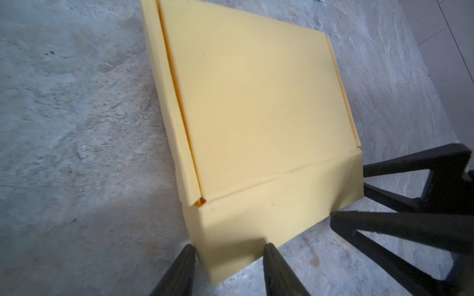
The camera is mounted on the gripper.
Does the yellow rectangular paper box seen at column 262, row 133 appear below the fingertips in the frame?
No.
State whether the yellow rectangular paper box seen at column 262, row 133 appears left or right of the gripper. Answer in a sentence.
Aligning the TCP with the yellow rectangular paper box requires a shift to the right.
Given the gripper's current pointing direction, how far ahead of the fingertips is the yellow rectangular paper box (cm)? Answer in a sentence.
In the pointing direction, the distance still to close between the jaws and the yellow rectangular paper box is 4 centimetres.
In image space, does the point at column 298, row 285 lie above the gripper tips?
No.
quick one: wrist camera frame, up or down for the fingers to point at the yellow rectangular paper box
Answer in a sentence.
For the fingers to point right at the yellow rectangular paper box, the wrist-cam view says move up.
